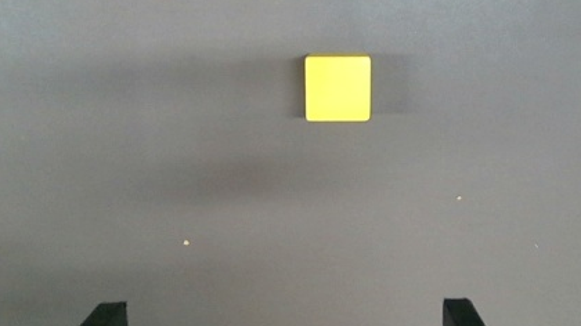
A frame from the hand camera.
What planar move lines the claw up with the yellow block at (x=338, y=79), no forward motion?
The horizontal and vertical correction to target the yellow block at (x=338, y=79) is 2.6 centimeters right and 5.9 centimeters up.
how far in front of the tool tip is the yellow block at (x=338, y=79), along the approach
The forward distance from the fingertips along the gripper's axis to the yellow block at (x=338, y=79) is 24.9 centimeters.
